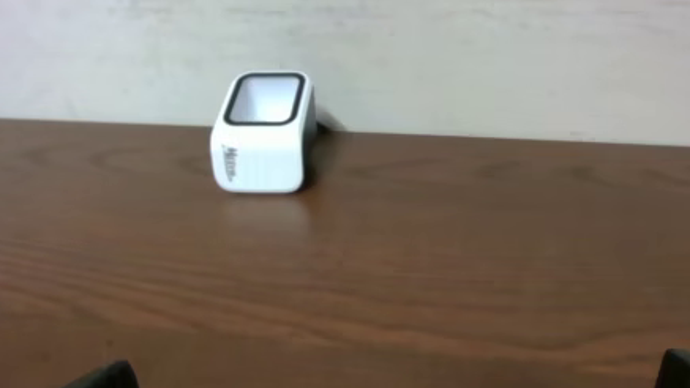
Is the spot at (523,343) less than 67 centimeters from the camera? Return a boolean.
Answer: True
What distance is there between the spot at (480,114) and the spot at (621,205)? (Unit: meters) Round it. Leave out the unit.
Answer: 0.19
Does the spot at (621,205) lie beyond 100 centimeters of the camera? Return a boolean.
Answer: False
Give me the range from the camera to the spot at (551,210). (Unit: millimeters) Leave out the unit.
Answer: 445
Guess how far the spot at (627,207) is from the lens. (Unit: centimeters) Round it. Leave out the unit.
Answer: 44
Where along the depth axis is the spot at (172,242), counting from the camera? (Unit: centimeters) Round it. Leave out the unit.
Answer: 44
